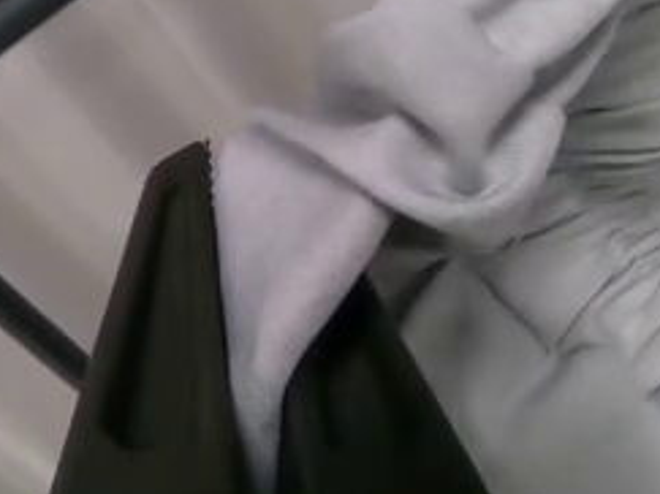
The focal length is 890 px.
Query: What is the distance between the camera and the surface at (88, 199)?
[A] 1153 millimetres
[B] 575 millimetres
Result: [A]
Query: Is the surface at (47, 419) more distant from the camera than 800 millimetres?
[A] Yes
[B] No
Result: [A]
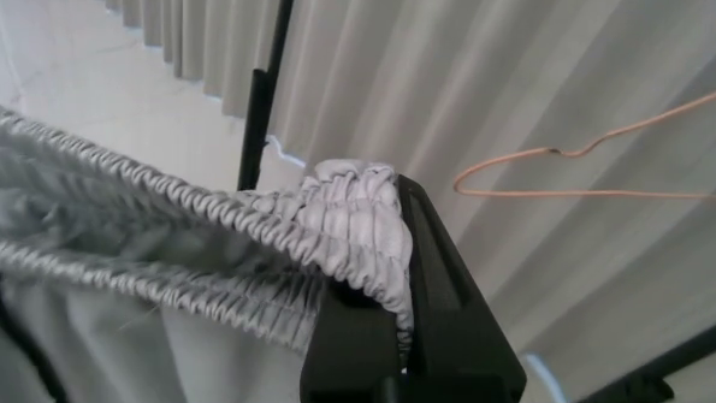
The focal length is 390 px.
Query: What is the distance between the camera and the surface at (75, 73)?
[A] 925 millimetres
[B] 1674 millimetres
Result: [B]
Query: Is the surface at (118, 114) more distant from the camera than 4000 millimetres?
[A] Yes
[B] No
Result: [B]
